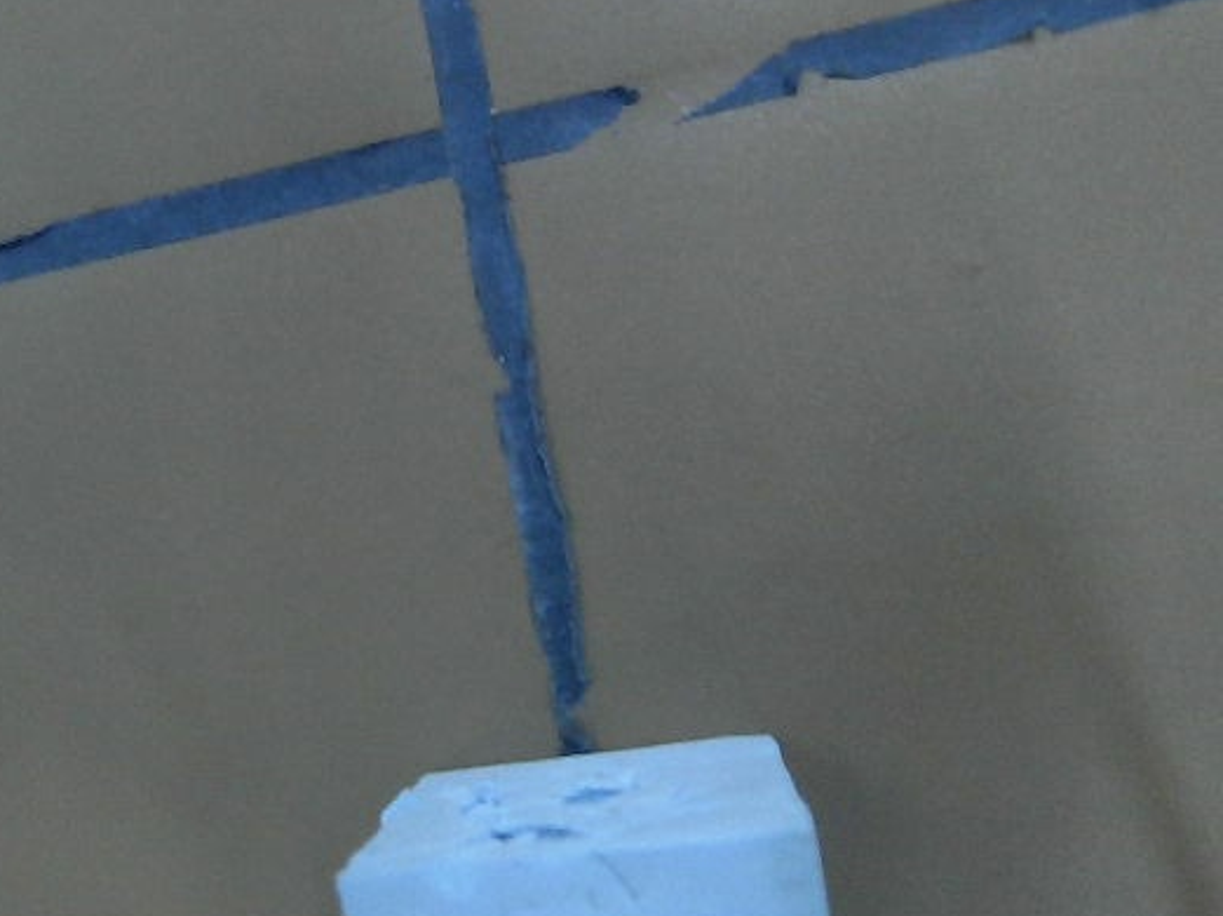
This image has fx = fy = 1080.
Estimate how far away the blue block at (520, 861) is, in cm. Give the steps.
Actual span: about 5.8 cm
Endpoints: (350, 861), (820, 861)
Span in pixels = 820 - 350 = 470 px
Distance = focal length * actual span / span in pixels = 1080 * 5.8 / 470 = 13.3 cm
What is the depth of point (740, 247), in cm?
19.6
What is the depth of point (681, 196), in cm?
19.8
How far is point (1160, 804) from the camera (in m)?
0.176
